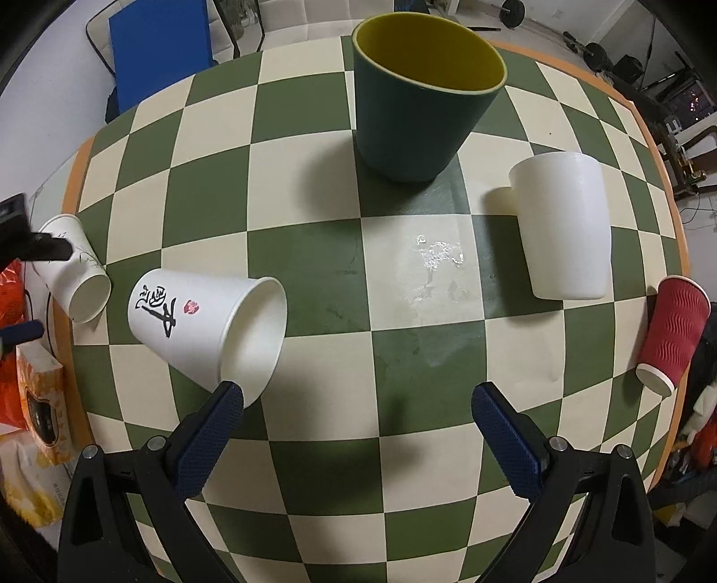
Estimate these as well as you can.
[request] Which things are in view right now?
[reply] I can see a dark green container with a yellow inside, a plain white cup, two white cups with printing, a red cup, a checkered table, some colourful packages and dumbbells.
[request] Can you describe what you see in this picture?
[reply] Your two gripper fingers reach over a table with a green and cream checkered surface, where several cups stand or lie around, with gym weights and a blue panel in the background.
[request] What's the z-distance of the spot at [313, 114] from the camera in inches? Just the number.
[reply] 7.0
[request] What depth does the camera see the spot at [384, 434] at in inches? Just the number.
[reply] 6.9
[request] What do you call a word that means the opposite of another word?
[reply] It is called an antonym.
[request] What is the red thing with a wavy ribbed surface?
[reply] It is a red cup with a white rim.
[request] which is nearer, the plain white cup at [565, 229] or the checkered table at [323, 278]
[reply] plain white cup
